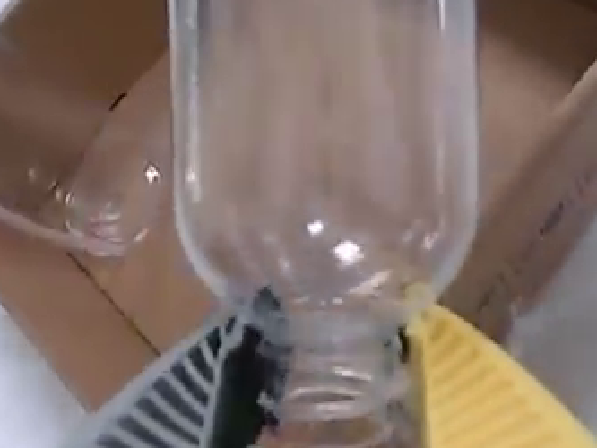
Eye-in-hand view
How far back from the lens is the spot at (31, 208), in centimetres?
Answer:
About 22.2 cm
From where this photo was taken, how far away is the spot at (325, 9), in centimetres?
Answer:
About 9.9 cm
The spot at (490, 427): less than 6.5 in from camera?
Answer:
Yes
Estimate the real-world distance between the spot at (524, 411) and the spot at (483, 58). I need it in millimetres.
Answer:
About 137 mm
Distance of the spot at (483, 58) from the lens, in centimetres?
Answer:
About 21.6 cm
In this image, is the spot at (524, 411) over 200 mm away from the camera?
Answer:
No
